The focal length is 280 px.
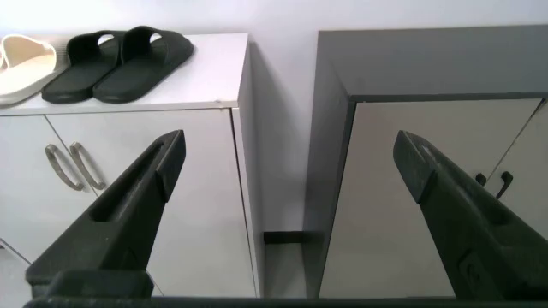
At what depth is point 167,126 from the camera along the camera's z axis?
388 mm

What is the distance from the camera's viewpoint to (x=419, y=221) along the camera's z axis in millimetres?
540

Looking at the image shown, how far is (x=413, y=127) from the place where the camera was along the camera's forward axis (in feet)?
1.31

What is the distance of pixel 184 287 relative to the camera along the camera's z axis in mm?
693

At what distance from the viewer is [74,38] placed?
1.387 ft

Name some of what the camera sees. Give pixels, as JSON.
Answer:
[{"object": "white cabinet", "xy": [202, 198]}]

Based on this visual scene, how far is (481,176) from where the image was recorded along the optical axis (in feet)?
1.52
